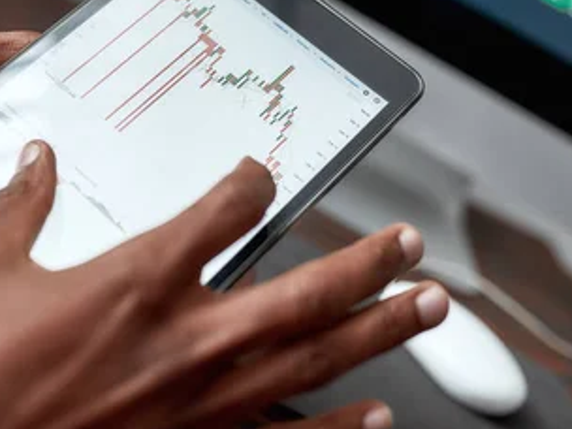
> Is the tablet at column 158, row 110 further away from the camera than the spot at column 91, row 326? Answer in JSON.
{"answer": true}
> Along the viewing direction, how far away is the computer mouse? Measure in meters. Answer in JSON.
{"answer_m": 0.679}
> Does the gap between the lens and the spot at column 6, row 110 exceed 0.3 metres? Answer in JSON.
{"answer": true}
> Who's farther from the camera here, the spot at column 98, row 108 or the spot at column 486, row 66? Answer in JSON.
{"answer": "spot at column 486, row 66"}
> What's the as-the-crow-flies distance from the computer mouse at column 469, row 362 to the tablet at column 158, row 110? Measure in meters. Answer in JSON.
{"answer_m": 0.234}
